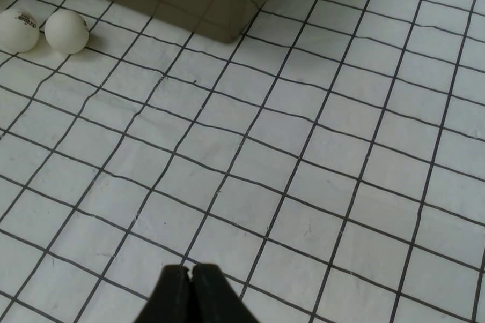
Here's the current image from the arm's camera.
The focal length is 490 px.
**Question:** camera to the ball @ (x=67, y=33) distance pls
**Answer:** 0.46 m

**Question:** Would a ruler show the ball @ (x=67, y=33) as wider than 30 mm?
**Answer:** yes

